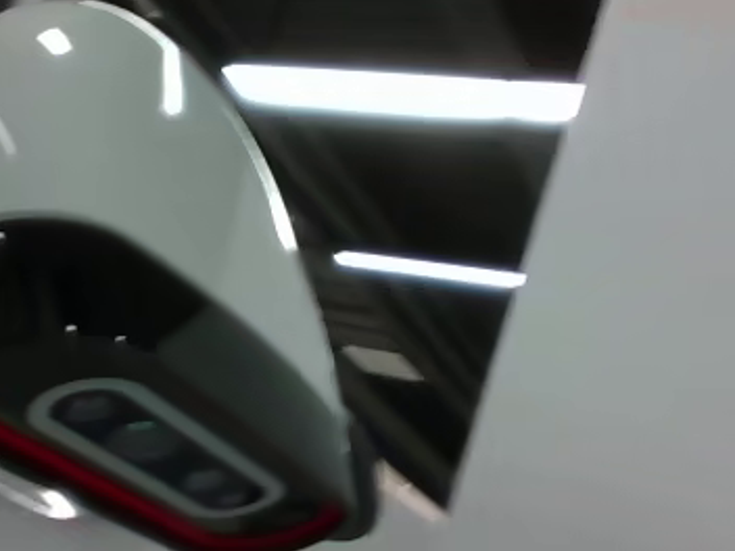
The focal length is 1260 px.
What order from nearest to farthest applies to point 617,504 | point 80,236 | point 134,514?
point 80,236
point 134,514
point 617,504

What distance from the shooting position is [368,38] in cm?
384.9

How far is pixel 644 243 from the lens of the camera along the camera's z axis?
92.4cm

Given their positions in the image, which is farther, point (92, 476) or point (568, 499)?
point (568, 499)

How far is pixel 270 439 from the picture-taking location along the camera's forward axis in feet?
0.945

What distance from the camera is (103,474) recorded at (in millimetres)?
284

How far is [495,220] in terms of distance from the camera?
13.186 feet

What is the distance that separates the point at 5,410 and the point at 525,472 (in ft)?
2.207

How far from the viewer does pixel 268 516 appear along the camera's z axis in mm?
327

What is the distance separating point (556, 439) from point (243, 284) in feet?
2.053

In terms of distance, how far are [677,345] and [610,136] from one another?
0.618 ft

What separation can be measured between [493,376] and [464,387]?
365.7cm

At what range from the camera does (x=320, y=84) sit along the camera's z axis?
3.602 m

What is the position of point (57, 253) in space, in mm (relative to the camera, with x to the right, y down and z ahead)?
(-59, -4, 237)

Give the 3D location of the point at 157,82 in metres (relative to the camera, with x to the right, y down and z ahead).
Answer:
(-0.049, -0.045, 0.295)

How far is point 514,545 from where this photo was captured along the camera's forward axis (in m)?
0.865

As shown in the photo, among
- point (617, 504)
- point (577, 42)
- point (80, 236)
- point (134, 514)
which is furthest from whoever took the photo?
point (577, 42)

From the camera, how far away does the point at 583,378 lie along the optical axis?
898 mm

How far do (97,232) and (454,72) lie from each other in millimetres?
3338

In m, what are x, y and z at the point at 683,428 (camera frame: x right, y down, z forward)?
(0.209, 0.102, 0.847)

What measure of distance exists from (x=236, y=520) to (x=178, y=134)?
102mm

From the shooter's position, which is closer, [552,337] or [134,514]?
[134,514]

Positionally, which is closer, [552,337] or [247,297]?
[247,297]
